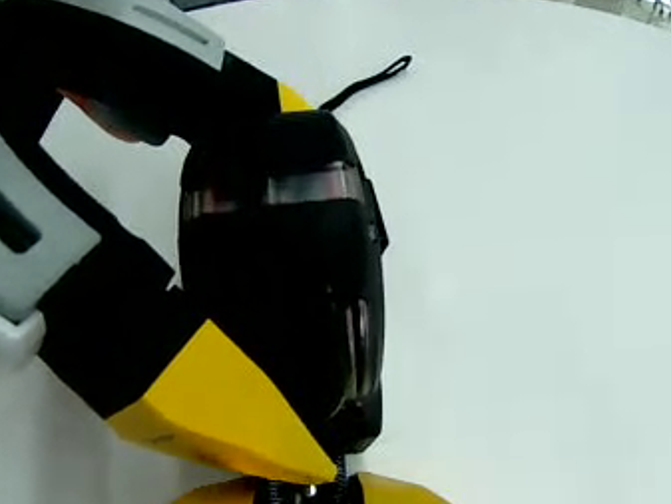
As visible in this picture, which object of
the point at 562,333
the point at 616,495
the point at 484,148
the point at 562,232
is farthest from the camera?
the point at 484,148

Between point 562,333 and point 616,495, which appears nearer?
point 616,495

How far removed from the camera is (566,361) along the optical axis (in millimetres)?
143

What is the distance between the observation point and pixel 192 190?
3.57 inches

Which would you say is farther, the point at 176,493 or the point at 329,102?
the point at 329,102

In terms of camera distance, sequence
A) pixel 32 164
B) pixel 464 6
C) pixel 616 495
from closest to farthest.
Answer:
pixel 32 164 → pixel 616 495 → pixel 464 6

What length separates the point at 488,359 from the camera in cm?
14.5

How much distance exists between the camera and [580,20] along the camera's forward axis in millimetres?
393

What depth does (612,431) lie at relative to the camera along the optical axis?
0.123 metres

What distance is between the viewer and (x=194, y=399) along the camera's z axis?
6.4 centimetres

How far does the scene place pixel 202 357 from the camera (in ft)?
0.221

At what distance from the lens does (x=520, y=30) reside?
1.121ft

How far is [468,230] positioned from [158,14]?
151mm

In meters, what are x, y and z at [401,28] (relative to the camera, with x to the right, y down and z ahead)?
(0.059, -0.195, 0.327)

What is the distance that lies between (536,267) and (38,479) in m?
0.223

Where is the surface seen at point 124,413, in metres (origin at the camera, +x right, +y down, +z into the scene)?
(-0.036, 0.027, 0.062)

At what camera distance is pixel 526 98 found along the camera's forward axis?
0.257 metres

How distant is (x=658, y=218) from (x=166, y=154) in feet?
0.943

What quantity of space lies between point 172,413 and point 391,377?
96 mm

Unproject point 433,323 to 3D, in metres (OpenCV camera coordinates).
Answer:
(0.037, 0.027, 0.155)

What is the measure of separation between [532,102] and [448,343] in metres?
0.196

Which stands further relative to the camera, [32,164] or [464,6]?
[464,6]

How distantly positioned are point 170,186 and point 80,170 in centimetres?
7.4
